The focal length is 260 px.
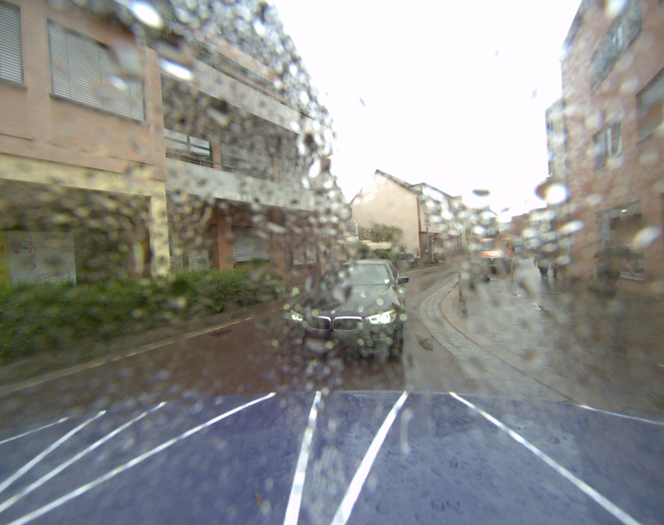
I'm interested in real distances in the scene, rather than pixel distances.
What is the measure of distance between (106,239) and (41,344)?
5009mm

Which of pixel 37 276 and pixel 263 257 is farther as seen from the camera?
pixel 263 257

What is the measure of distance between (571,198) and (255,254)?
14.8 meters

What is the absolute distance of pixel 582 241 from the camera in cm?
1165

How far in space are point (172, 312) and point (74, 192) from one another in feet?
10.5

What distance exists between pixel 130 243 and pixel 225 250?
3224mm

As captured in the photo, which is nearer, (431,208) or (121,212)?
(121,212)

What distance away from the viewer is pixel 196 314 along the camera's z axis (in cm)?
599

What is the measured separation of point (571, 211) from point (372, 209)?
19.9 meters

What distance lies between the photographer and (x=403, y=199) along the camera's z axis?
28.6 m

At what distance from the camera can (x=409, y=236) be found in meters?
28.4

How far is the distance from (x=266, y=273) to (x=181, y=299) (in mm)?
2829

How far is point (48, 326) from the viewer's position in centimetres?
380

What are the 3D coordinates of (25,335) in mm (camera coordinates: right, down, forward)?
(-4519, 1075, 3603)

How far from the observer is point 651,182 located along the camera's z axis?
23.3ft

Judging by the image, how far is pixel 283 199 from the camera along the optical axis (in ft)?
36.3

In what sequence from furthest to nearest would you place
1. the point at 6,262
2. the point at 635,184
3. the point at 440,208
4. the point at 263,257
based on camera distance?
1. the point at 440,208
2. the point at 263,257
3. the point at 635,184
4. the point at 6,262

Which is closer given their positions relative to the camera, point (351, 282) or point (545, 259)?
point (351, 282)

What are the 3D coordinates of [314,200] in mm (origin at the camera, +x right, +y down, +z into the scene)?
(-888, -3009, 12480)

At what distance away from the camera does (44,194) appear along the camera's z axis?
204 inches

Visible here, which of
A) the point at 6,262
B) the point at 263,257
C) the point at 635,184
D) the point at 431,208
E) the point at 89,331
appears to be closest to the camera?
the point at 89,331

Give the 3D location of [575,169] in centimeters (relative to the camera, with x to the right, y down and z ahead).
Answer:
(1073, -412, 1203)

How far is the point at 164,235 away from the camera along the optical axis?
6374 millimetres
